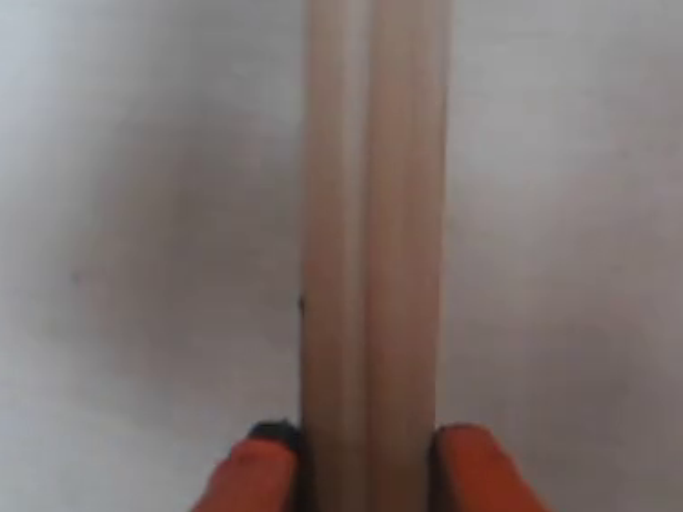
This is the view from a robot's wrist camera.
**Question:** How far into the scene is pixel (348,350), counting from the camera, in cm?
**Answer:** 11.0

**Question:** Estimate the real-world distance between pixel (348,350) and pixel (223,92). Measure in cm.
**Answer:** 8.7

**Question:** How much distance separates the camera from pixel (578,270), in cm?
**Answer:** 16.6

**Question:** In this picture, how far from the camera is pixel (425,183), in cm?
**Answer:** 10.6

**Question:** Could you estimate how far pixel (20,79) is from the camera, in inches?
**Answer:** 7.5

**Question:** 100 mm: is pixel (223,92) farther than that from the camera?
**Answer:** Yes.

